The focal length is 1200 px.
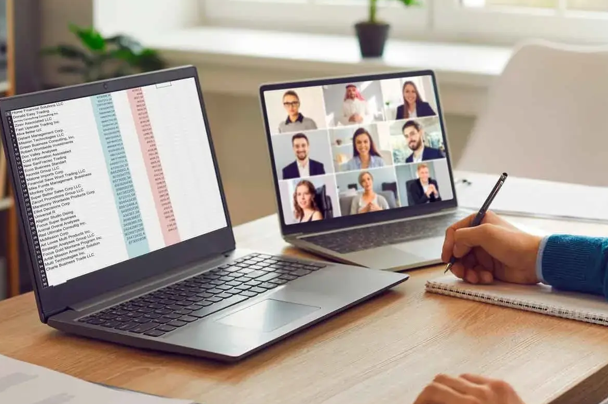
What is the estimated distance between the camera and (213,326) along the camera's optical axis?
4.60 ft

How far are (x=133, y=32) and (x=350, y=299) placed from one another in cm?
270

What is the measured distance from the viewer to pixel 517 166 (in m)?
2.96

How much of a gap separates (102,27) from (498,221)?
8.27 ft

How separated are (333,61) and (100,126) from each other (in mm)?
2103

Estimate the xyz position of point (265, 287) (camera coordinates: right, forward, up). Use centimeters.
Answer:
(-5, 155, -11)

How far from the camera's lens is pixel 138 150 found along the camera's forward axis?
1.55 meters

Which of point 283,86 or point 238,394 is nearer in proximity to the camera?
point 238,394

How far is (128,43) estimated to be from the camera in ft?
12.3

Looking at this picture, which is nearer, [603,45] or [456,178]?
[456,178]

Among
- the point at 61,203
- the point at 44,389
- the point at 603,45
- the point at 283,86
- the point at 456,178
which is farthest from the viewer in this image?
the point at 603,45

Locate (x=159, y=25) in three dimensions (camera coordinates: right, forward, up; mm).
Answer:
(-494, 4140, 603)

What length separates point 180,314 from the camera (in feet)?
4.73

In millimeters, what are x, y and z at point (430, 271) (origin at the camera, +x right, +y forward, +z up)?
(178, 1685, -98)

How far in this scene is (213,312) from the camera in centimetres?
145

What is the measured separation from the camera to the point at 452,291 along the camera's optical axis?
1.56 m

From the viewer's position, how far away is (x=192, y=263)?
1630mm

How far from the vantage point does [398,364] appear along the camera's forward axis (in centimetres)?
131

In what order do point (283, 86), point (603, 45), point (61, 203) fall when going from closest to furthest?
point (61, 203) < point (283, 86) < point (603, 45)

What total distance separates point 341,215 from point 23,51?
244 centimetres

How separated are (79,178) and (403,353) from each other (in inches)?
17.5

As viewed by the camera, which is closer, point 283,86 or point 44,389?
point 44,389

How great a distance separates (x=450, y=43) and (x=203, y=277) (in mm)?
2397
